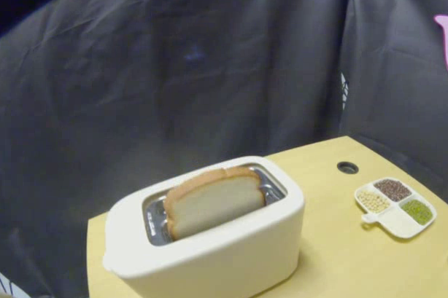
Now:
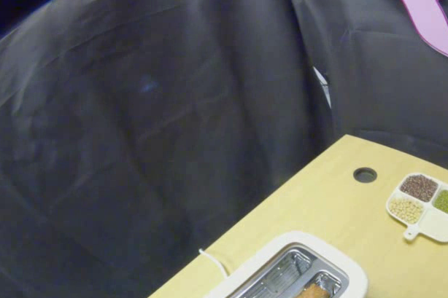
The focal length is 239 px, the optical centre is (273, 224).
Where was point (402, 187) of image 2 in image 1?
[376, 184]
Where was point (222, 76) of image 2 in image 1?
[260, 54]
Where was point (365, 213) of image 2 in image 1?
[333, 195]
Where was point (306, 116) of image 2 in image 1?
[317, 110]
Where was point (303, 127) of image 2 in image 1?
[310, 118]
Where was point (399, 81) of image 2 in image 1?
[410, 100]
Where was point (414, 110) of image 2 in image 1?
[415, 128]
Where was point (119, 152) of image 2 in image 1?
[147, 88]
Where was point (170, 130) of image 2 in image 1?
[197, 83]
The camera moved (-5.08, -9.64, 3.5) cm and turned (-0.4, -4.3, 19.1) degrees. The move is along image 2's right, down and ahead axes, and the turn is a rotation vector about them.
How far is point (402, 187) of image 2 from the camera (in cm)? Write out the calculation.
In image 1: (376, 184)
Lens distortion: too large to triangulate
Depth by eye: about 45.4 cm
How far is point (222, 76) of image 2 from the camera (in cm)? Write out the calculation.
In image 1: (260, 54)
Lens distortion: too large to triangulate
Depth by eye: about 48.3 cm
